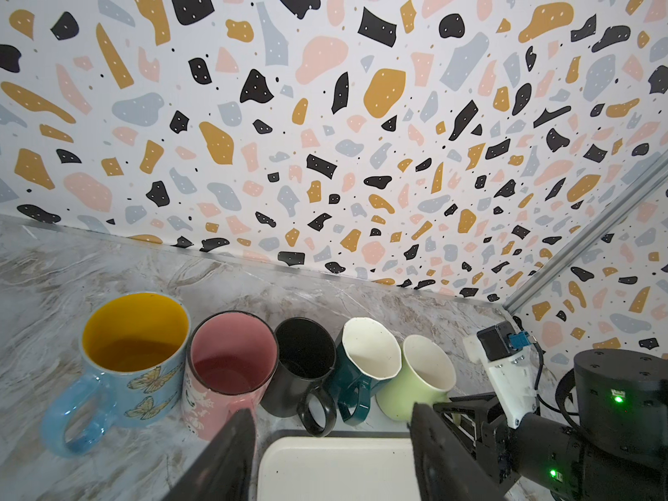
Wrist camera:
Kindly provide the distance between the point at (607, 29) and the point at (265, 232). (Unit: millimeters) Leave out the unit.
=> 607
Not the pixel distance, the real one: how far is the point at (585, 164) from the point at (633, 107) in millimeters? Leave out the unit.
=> 101
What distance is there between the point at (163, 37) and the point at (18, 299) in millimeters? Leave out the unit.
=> 343
